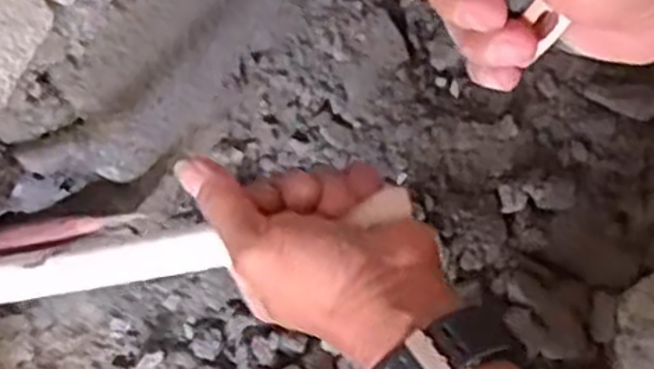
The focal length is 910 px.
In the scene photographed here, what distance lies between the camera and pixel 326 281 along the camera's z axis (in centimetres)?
37.0

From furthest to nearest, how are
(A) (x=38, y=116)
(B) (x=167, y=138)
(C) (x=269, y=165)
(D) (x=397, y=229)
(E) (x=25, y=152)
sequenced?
(C) (x=269, y=165) > (B) (x=167, y=138) > (E) (x=25, y=152) > (A) (x=38, y=116) > (D) (x=397, y=229)

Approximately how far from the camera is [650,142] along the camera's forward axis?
747 millimetres

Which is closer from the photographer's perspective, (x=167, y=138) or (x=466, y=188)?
(x=167, y=138)

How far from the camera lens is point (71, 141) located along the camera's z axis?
50.4 cm

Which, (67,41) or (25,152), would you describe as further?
(25,152)

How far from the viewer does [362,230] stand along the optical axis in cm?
40.3

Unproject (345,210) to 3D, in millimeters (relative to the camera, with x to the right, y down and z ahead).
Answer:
(8, 12, 402)

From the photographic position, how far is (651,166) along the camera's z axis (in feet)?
2.45

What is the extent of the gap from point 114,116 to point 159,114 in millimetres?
50

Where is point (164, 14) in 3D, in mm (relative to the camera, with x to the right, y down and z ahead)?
(-87, -91, 490)

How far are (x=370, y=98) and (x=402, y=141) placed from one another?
4.4 centimetres

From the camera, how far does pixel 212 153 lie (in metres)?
0.68

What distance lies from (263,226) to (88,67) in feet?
0.45

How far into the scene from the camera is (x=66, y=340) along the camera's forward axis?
63.2 centimetres

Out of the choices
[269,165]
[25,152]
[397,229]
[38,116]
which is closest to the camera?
[397,229]

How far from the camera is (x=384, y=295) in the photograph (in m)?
0.37

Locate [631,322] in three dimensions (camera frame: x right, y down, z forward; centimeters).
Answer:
(22.9, 10.4, 67.7)

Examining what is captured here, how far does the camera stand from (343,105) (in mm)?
721

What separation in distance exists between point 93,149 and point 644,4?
333 mm

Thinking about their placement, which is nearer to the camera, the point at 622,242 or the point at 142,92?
the point at 142,92

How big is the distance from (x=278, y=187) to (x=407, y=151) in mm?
335

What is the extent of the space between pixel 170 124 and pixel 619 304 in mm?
364
